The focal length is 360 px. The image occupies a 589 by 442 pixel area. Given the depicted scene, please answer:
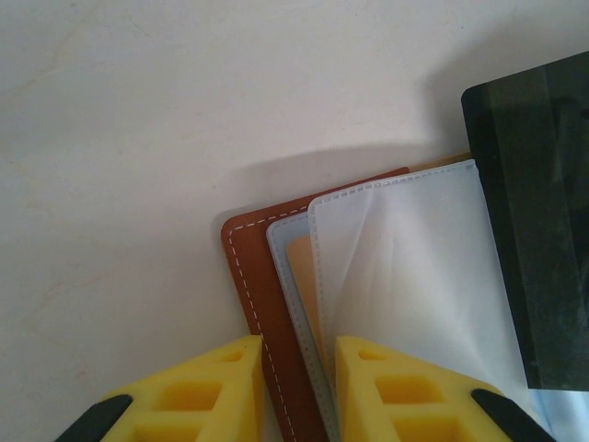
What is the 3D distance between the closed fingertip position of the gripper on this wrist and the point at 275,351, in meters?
0.007

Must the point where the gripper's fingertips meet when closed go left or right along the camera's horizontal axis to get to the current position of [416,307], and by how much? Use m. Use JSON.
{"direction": "right", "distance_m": 0.032}

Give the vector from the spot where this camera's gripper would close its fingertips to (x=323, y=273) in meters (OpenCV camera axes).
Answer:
(0.006, -0.021, 0.002)

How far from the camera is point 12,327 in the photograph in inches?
3.44

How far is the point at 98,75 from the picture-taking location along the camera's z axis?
9.2 centimetres

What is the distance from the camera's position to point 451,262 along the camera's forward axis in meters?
0.100

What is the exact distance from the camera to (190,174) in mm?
97

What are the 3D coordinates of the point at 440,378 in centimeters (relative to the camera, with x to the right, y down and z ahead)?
(2.7, 3.0, 6.7)

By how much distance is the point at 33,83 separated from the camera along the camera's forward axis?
0.089 metres

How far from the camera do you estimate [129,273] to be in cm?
9.3

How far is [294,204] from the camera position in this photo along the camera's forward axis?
9.9 centimetres

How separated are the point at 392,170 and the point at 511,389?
0.072 metres

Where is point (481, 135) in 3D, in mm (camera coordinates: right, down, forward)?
(50, -23, 97)

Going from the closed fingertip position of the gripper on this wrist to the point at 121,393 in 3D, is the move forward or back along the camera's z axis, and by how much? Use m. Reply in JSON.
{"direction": "back", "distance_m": 0.029}

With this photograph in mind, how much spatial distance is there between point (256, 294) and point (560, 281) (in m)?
0.081

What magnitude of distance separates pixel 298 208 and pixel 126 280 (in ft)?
0.159

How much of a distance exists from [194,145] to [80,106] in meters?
0.030

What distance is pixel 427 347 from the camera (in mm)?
99

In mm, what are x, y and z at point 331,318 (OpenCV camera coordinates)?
(10, 26, 96)

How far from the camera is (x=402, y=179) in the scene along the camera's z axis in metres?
0.098

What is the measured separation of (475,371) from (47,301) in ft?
0.379

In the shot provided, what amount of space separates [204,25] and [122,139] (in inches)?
1.51
